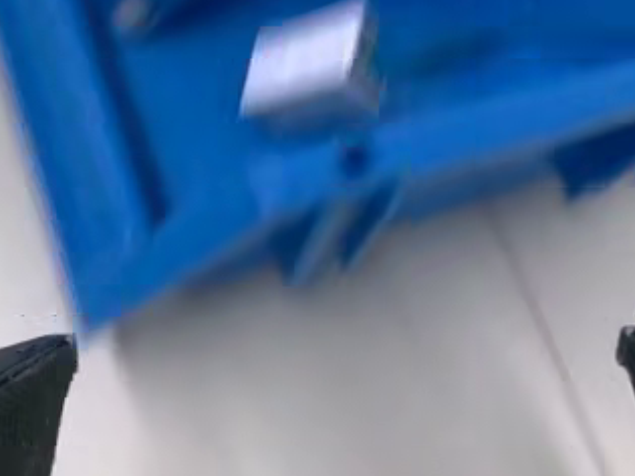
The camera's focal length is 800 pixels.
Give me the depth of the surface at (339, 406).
approximately 224 millimeters

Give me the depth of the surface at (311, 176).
approximately 148 millimeters

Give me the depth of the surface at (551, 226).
approximately 260 millimeters

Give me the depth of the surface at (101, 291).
approximately 179 millimeters

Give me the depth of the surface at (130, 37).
approximately 239 millimeters

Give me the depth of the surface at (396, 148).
approximately 155 millimeters

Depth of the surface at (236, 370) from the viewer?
approximately 221 millimeters

